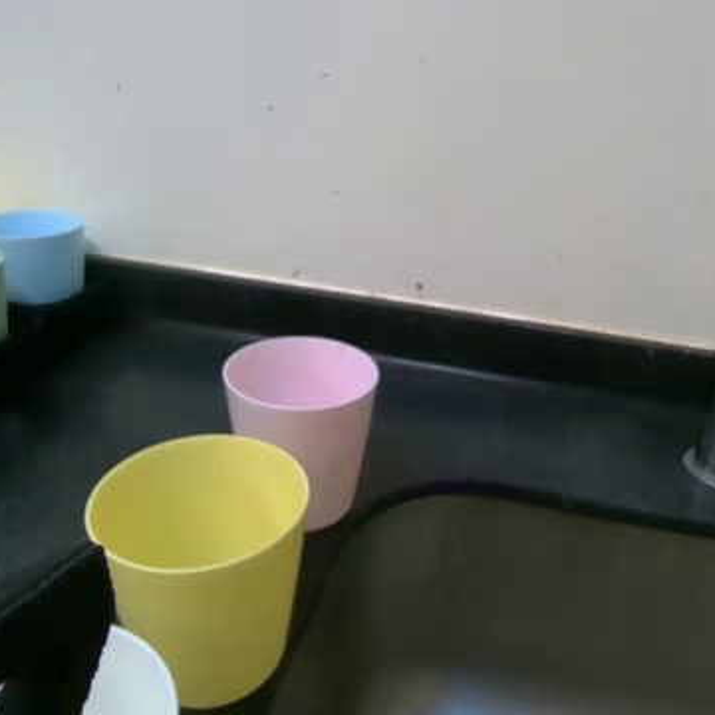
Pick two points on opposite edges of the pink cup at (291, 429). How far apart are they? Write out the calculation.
True span: about 6.7 cm
Edge pixels: (231, 419), (366, 443)
Span in the image = sqrt((366 - 231)^2 + (443 - 419)^2) = 137 px
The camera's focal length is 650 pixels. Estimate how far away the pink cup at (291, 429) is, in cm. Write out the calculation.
Depth = focal length * true span / span in the image = 650 * 6.7 / 137 = 31.8 cm
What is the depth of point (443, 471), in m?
0.392
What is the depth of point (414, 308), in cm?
50.5
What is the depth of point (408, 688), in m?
0.273
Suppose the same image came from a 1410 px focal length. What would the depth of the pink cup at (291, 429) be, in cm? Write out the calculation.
Depth = focal length * true span / span in the image = 1410 * 6.7 / 137 = 69.0 cm
